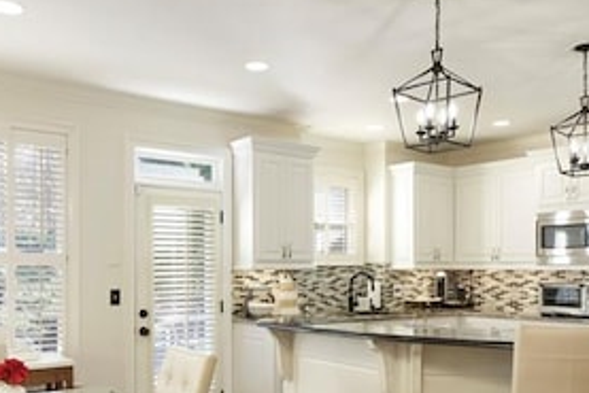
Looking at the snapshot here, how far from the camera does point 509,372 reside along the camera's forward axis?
9.31ft

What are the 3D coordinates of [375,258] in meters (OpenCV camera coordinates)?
(0.85, 0.69, 6.68)

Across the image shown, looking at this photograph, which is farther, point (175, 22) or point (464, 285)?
point (464, 285)

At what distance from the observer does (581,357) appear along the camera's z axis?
236cm

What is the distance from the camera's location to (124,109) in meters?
5.04

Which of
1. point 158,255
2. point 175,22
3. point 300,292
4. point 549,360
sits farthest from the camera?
point 300,292

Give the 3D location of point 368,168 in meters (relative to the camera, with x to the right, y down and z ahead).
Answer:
(0.79, -0.26, 6.88)

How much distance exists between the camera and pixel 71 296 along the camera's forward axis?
15.0 feet

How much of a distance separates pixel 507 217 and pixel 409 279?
1.27m

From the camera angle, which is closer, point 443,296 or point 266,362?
point 266,362

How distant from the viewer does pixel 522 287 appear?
21.0 feet

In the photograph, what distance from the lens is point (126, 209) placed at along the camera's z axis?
494 cm

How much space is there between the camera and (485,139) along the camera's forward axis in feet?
22.4

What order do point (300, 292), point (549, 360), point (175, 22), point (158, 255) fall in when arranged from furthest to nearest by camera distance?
point (300, 292) → point (158, 255) → point (175, 22) → point (549, 360)

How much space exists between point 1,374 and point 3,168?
249 cm

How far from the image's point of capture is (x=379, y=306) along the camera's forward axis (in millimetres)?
6589

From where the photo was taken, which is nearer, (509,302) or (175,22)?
(175,22)

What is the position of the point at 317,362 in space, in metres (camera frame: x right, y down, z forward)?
(0.13, 0.93, 3.37)

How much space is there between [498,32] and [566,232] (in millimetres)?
2641

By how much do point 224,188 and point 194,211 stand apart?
1.20 feet

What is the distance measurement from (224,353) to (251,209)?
131 centimetres

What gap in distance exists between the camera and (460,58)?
426cm

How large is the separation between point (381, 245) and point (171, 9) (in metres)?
3.85
